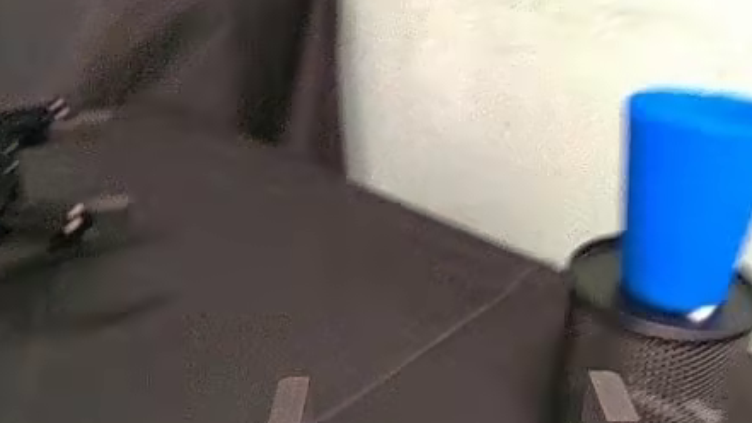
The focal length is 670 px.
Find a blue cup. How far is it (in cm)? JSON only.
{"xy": [705, 150], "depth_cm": 24.3}
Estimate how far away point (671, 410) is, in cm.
27.4
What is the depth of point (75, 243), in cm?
35.0
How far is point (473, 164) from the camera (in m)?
0.893
